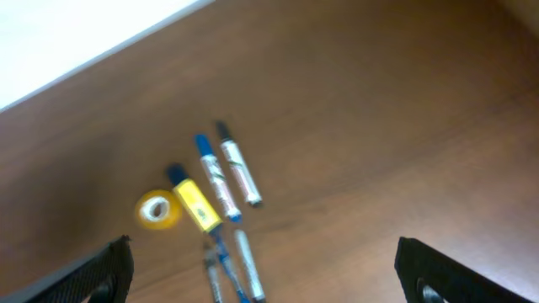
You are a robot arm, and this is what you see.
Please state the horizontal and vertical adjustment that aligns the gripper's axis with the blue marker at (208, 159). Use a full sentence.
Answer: The alignment correction needed for the blue marker at (208, 159) in the gripper frame is 3.4 in to the left and 4.1 in down.
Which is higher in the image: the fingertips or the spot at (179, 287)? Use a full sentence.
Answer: The fingertips are higher in the image.
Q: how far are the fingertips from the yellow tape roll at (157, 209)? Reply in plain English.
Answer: Distance from the fingertips to the yellow tape roll at (157, 209): 13.5 in.
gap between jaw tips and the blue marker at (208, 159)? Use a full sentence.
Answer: The distance from the fingertips to the blue marker at (208, 159) is 12.2 in.
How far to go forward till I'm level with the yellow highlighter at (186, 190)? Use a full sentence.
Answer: Along the gripper's pointing direction, the yellow highlighter at (186, 190) lies ahead of the fingertips by 9.9 in.
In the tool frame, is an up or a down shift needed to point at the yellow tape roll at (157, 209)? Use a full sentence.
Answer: In the gripper's frame, pointing straight at the yellow tape roll at (157, 209) requires the gripper to move down.
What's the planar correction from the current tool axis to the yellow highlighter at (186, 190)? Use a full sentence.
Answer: The sideways and vertical offset from the gripper's axis to the yellow highlighter at (186, 190) is 4.5 in to the left and 5.4 in down.
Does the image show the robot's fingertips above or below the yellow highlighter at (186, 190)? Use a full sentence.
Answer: The robot's fingertips appear below the yellow highlighter at (186, 190) in the image.
